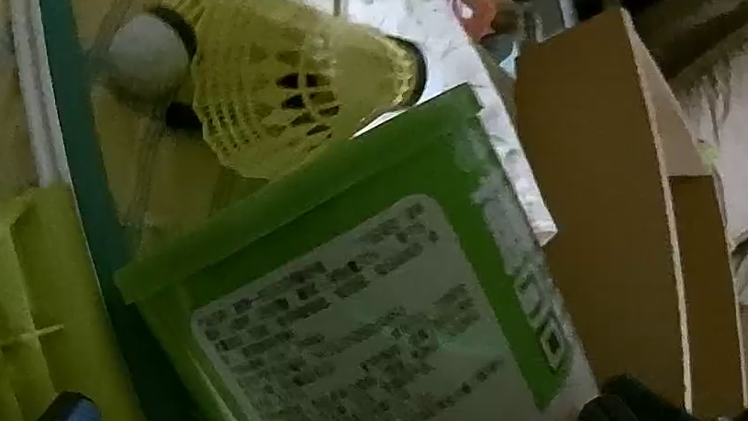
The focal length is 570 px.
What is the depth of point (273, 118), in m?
0.153
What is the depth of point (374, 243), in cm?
9.8
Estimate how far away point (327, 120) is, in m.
0.150
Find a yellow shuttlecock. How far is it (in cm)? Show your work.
Position in the image: (288, 76)
Opposite edges: (235, 169), (310, 7)
Apparent size = √((310 - 235)² + (169 - 7)²) = 179 px
Physical size ≈ 5.1 cm
Distance = focal length × physical size / apparent size = 570 × 5.1 / 179 = 16.2 cm
